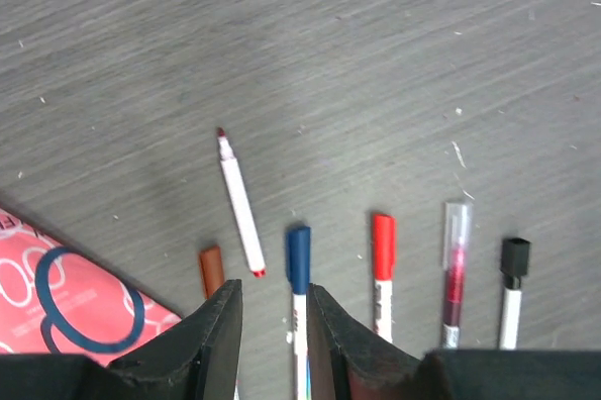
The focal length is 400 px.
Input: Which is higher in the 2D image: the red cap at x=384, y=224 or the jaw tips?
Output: the red cap at x=384, y=224
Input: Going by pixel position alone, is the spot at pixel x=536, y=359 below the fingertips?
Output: yes
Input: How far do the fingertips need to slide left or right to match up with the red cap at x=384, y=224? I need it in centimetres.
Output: right by 6.5 centimetres
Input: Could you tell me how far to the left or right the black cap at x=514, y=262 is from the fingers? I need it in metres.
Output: right by 0.152 metres
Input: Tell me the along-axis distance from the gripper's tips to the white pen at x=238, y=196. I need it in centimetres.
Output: 8.1 centimetres
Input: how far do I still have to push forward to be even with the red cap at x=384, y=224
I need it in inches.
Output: 3.0 inches
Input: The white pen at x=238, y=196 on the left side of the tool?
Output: yes
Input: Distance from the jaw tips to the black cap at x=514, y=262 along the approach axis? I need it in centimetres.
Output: 6.8 centimetres
